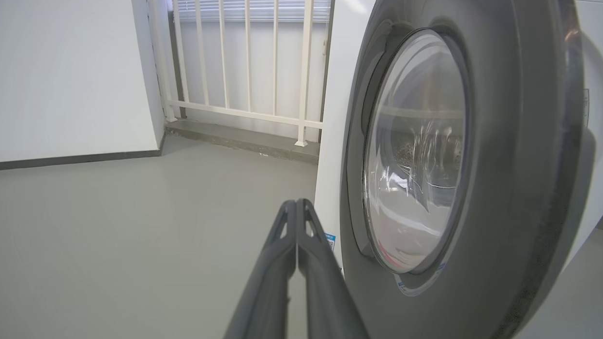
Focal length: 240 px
From the camera, how far is the surface at (170,86), in metres? Answer in a sentence.
=> It's about 1.60 meters away.
How far into the scene is the surface at (526,215), counting from the camera, in metres? Tell me briefly.
=> 0.12 meters.
In this picture, how far from the camera is the surface at (234,36), in metres? Tell me briefly.
=> Maybe 1.29 meters.
In the actual world, the surface at (526,215) is how far from the surface at (186,47), in metres? Tell me briefly.
=> Approximately 1.73 meters.
Which of the surface at (180,332) and the surface at (309,147) is at the front, depth-wise? Answer in a sentence.
=> The surface at (180,332) sits closer.
Quick sanity check: the surface at (164,127) more than 1 meter out from the camera? Yes or no?
=> yes
From this vantage point, how far off is the surface at (186,47), in metres? Answer in a sentence.
=> It's roughly 1.43 meters from the lens.
